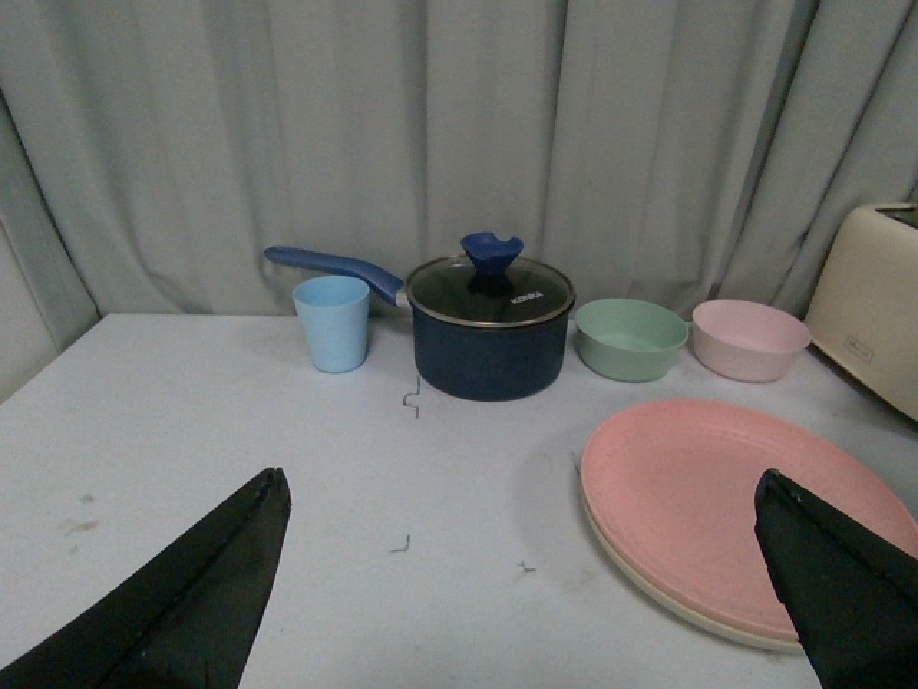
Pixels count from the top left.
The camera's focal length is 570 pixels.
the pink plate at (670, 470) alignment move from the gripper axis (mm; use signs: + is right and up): [164, -245]
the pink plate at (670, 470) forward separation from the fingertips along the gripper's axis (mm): 277
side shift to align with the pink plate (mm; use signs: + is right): 164
